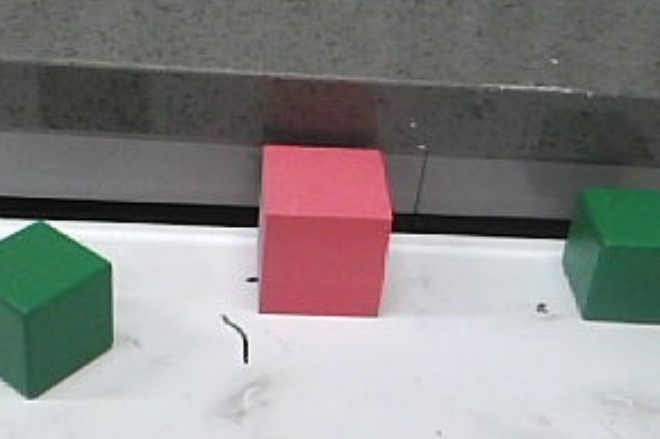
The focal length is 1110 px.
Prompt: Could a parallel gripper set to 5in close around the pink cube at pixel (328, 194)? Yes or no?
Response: Yes.

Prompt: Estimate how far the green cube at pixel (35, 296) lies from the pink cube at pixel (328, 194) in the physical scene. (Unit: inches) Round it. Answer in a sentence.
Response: It comes to 6in.

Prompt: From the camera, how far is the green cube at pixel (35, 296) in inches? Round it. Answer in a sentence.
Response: The green cube at pixel (35, 296) sits about 18in away.

